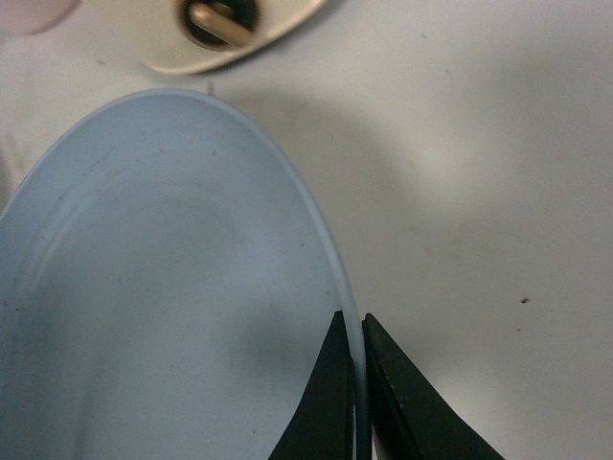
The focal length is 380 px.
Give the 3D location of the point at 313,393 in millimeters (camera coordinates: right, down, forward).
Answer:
(1, 31, 74)

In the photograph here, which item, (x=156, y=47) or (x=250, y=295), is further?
(x=156, y=47)

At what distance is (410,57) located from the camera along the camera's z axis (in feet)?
0.63

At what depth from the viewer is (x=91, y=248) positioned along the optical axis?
0.595 feet

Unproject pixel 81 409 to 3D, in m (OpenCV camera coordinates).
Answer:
(-0.099, 0.077, 0.166)

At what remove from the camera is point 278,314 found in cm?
12.5

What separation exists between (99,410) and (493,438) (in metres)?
0.16

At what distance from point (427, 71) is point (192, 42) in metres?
0.12

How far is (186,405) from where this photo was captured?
0.444ft

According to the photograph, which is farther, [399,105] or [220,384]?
[399,105]

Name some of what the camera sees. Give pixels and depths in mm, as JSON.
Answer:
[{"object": "light blue plate", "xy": [163, 287], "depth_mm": 155}]

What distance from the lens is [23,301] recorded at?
18.6 cm

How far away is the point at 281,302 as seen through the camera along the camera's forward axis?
0.12 metres

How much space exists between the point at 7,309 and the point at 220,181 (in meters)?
0.13

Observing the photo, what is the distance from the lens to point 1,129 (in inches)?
11.94

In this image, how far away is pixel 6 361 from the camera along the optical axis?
18.2cm

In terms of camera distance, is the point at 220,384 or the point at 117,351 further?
the point at 117,351

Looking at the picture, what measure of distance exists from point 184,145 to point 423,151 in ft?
0.35
